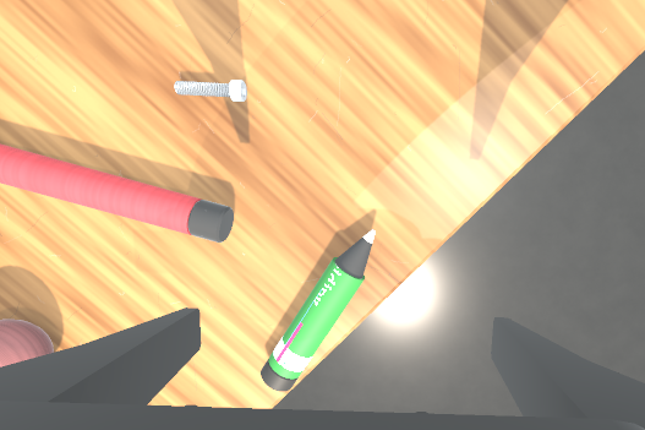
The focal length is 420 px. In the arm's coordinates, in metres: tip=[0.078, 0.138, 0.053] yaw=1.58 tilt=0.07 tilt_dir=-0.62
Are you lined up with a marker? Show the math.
Marker: pixel (317, 315)
Where the gripper would land: (364, 271)
Error right in the image ≈ -0.020 m
Error up in the image ≈ -0.017 m
Image right, in the arm's axes = (cos(yaw), sin(yaw)) = (cos(1.58), sin(1.58)) = (-0.009, 1.000)
Image up, in the arm's axes = (-sin(yaw), cos(yaw)) = (-1.000, -0.009)
Move = error right * image right + error up * image up = -0.020 * (-0.009, 1.000) + (-0.017) * (-1.000, -0.009) = (0.017, -0.020) m
Target = tip + move = (0.078, 0.138) + (0.017, -0.020) = (0.095, 0.118) m
Distance to move = sqrt(0.017^2 + (-0.020)^2) = 0.026 m
Lined up (within 0.02 m)? 0.026 >= 0.02, so no
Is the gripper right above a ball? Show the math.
Ball: pixel (16, 342)
Where the gripper would land: (364, 271)
Error right in the image ≈ -0.162 m
Error up in the image ≈ -0.035 m
Image right, in the arm's axes = (cos(yaw), sin(yaw)) = (cos(1.58), sin(1.58)) = (-0.009, 1.000)
Image up, in the arm's axes = (-sin(yaw), cos(yaw)) = (-1.000, -0.009)
Move = error right * image right + error up * image up = -0.162 * (-0.009, 1.000) + (-0.035) * (-1.000, -0.009) = (0.036, -0.162) m
Target = tip + move = (0.078, 0.138) + (0.036, -0.162) = (0.114, -0.024) m
Distance to move = sqrt(0.036^2 + (-0.162)^2) = 0.166 m
Lined up (within 0.02 m)? 0.166 >= 0.02, so no
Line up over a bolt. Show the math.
Bolt: pixel (213, 90)
Where the gripper would land: (364, 271)
Error right in the image ≈ -0.068 m
Error up in the image ≈ 0.083 m
Image right, in the arm's axes = (cos(yaw), sin(yaw)) = (cos(1.58), sin(1.58)) = (-0.009, 1.000)
Image up, in the arm's axes = (-sin(yaw), cos(yaw)) = (-1.000, -0.009)
Move = error right * image right + error up * image up = -0.068 * (-0.009, 1.000) + 0.083 * (-1.000, -0.009) = (-0.082, -0.069) m
Target = tip + move = (0.078, 0.138) + (-0.082, -0.069) = (-0.004, 0.069) m
Distance to move = sqrt((-0.082)^2 + (-0.069)^2) = 0.107 m
Lined up before the move (within 0.02 m)? 0.107 >= 0.02, so no
